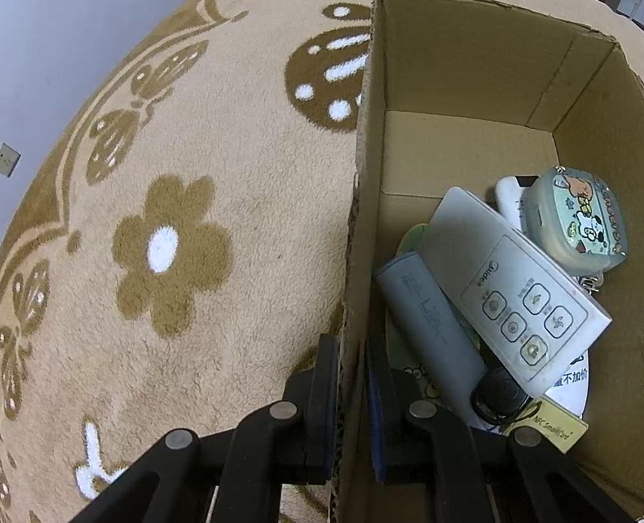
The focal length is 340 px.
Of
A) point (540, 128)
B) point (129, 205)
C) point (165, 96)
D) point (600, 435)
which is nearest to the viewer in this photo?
point (600, 435)

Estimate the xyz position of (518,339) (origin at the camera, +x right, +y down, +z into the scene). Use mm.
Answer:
(84, 34, 126)

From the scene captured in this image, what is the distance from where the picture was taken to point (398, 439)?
7.2 cm

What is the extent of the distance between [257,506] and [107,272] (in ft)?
0.850

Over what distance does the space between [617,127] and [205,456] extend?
234mm

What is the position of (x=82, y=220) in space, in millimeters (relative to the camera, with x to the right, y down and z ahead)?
(-236, -38, 271)

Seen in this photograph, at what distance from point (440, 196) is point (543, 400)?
138 millimetres

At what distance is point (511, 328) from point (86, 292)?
12.26 inches

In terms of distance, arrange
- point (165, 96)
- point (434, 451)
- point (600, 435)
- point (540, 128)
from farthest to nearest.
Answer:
point (165, 96)
point (540, 128)
point (600, 435)
point (434, 451)

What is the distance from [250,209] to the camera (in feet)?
0.753

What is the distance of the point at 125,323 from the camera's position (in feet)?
0.747

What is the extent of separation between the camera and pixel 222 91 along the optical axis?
0.888 feet

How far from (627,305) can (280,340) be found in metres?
0.200

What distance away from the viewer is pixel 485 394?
0.142 meters

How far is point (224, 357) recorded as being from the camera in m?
0.206

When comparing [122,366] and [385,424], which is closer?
[385,424]

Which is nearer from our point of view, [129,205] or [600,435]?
[600,435]

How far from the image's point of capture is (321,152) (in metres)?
0.230

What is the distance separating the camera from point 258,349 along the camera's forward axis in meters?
0.203

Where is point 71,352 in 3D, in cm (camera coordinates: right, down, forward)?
(-22.4, 8.0, 23.2)

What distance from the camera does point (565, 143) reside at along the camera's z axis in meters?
0.186

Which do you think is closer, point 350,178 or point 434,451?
point 434,451

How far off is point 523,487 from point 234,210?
0.739 ft
